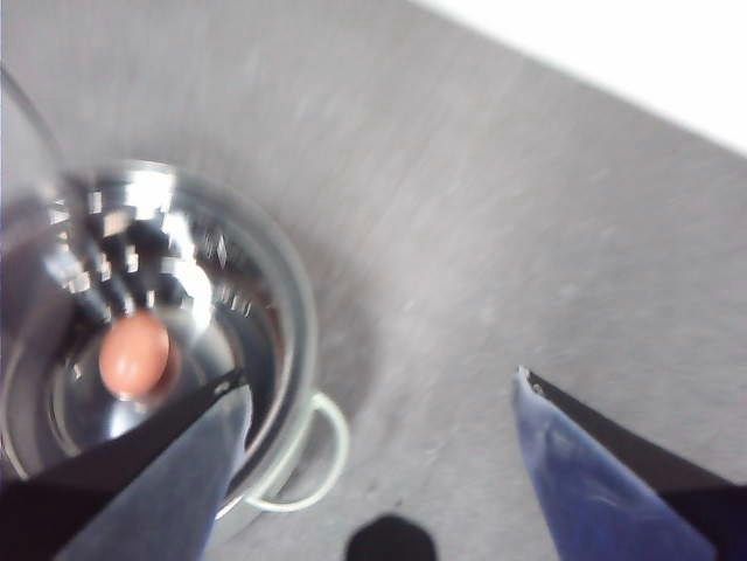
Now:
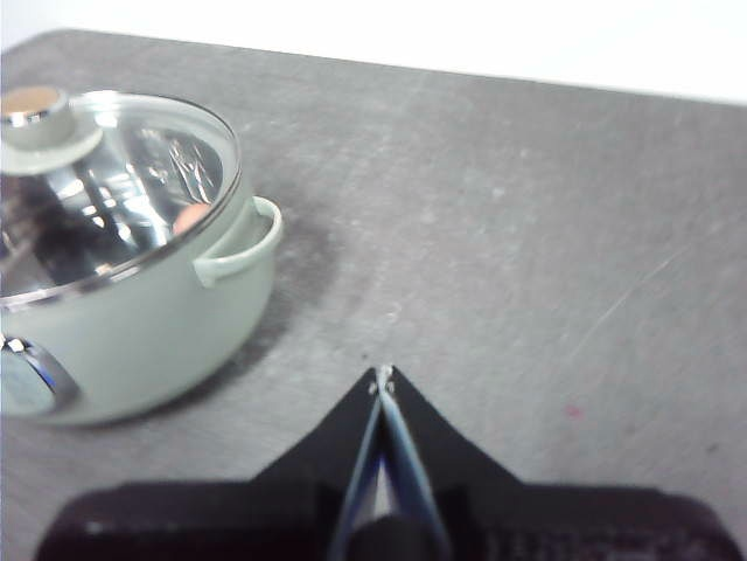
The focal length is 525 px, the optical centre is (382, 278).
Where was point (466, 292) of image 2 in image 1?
[510, 437]
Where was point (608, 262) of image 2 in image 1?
[657, 424]
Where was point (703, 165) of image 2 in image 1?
out of view
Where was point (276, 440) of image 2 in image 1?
out of view
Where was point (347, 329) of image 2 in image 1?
[384, 462]
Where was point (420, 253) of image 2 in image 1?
[472, 369]
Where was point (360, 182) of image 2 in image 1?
[420, 242]
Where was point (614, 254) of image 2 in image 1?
[665, 415]
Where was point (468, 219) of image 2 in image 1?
[529, 328]
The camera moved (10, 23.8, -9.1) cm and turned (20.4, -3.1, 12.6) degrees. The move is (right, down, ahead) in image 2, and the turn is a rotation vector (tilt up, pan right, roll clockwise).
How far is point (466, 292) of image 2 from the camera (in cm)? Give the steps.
Same point in image 1: (510, 437)
Lens distortion: small
Without the rotation = (510, 437) rotated by (-20.4, 3.1, -12.6) degrees = (630, 635)
Shift in y = 635 − 292 = 343 px
Pixels from centre = 635 − 278 = 357 px
Depth = (focal length × move down − pixels from centre × move ahead) ÷ shift = (525 × 23.8 − 357 × (-9.1)) ÷ 343 = (12495 − (-3248.7)) ÷ 343 = 15743.7 ÷ 343 = 45.9 cm
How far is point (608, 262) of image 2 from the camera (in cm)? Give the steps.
Same point in image 1: (657, 424)
Lens distortion: small
Without the rotation = (657, 424) rotated by (-20.4, 3.1, -12.6) degrees = (798, 579)
Shift in y = 579 − 262 = 317 px
Pixels from centre = 579 − 278 = 301 px
Depth = (focal length × move down − pixels from centre × move ahead) ÷ shift = (525 × 23.8 − 301 × (-9.1)) ÷ 317 = (12495 − (-2739.1)) ÷ 317 = 15234.1 ÷ 317 = 48.1 cm
